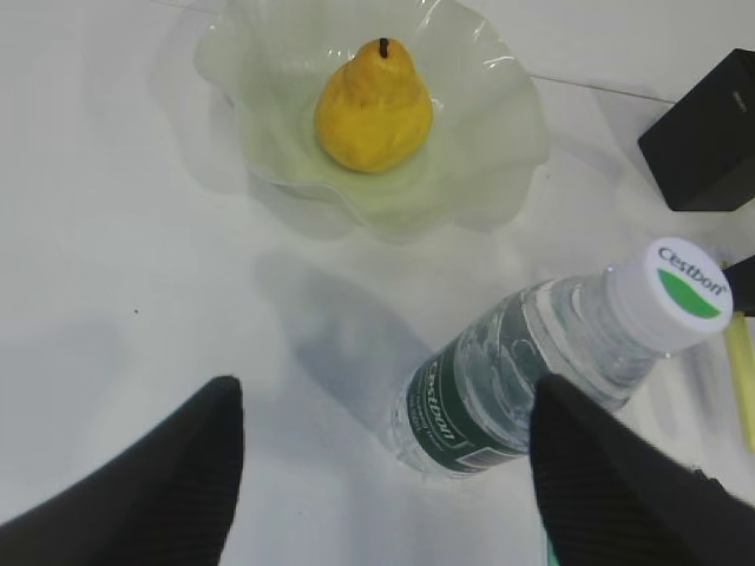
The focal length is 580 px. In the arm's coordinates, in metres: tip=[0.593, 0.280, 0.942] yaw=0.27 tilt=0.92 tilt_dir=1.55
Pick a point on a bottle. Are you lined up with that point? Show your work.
Bottle: pixel (598, 330)
Where the gripper would land if lowered vertically: (243, 508)
Error right in the image ≈ 0.080 m
Error up in the image ≈ 0.041 m
Image right, in the arm's axes = (cos(yaw), sin(yaw)) = (cos(0.27), sin(0.27)) = (0.964, 0.267)
Image up, in the arm's axes = (-sin(yaw), cos(yaw)) = (-0.267, 0.964)
Move = error right × image right + error up × image up = 0.080 × (0.964, 0.267) + 0.041 × (-0.267, 0.964) = (0.066, 0.061) m
Goal = tip + move = (0.593, 0.280) + (0.066, 0.061) = (0.659, 0.341) m
Distance to move = √(0.066² + 0.061²) = 0.090 m
Lined up (within 0.02 m)? 0.090 ≥ 0.02, so no
